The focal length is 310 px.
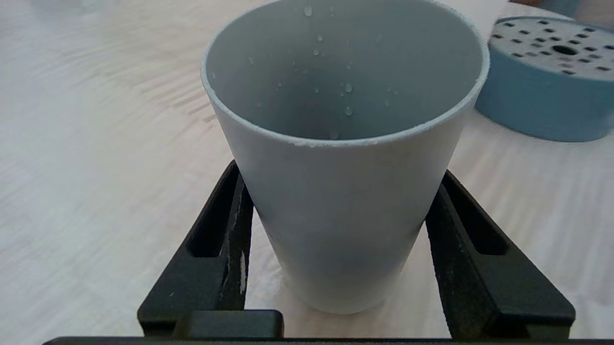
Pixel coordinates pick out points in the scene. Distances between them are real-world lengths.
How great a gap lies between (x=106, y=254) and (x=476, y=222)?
205 millimetres

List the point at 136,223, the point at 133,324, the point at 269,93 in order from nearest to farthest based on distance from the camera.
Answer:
the point at 269,93, the point at 133,324, the point at 136,223

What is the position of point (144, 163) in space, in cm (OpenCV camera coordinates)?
(-13.1, -1.1, 25.1)

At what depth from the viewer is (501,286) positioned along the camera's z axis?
0.077m

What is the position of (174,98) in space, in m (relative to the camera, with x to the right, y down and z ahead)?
(-0.137, -0.080, 0.322)

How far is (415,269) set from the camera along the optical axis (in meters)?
0.179

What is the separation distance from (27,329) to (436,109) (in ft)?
0.738

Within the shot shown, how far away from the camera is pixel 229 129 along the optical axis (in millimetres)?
83

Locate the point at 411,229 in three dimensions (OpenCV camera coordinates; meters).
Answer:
(0.035, 0.018, 0.106)

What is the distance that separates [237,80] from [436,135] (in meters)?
0.071

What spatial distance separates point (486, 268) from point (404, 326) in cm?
9.2

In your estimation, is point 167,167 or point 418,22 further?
point 167,167

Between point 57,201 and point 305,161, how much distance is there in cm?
23.6

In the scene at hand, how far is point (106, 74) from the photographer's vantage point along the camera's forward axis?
0.369m

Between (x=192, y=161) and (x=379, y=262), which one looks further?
(x=192, y=161)

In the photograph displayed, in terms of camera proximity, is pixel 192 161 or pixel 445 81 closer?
pixel 445 81

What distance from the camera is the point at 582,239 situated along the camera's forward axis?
0.190m

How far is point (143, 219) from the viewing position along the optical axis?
0.693ft

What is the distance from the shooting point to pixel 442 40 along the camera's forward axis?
0.329 ft

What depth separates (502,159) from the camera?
24.0cm

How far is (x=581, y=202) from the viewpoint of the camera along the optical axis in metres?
0.209

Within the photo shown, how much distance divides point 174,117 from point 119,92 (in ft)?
0.308

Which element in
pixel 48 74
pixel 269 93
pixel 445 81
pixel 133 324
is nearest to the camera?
pixel 445 81
